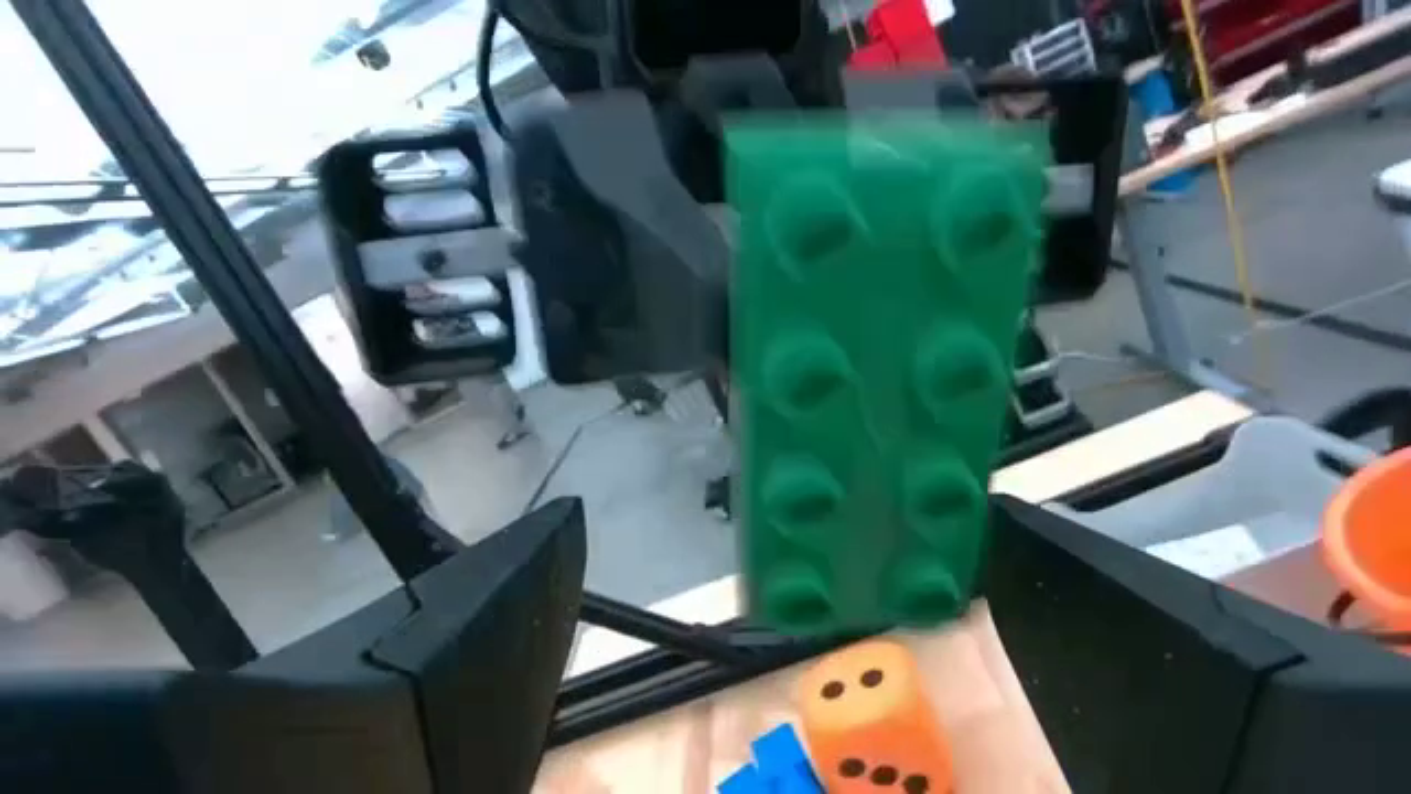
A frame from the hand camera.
### If the photo is trimmed a little at a time from the bottom, which of the orange die @ (x=878, y=750) or the small green brick @ (x=889, y=206) gets cut off first?
[A] the orange die
[B] the small green brick
A

### A scan reads the image's pixels row by row starting from the top. Which does it reach first, the small green brick @ (x=889, y=206) or the orange die @ (x=878, y=750)?
[A] the orange die
[B] the small green brick
B

### Would the camera flash's light be weaker by the time it reached the small green brick @ (x=889, y=206) than at the orange die @ (x=878, y=750)?
[A] no
[B] yes
A

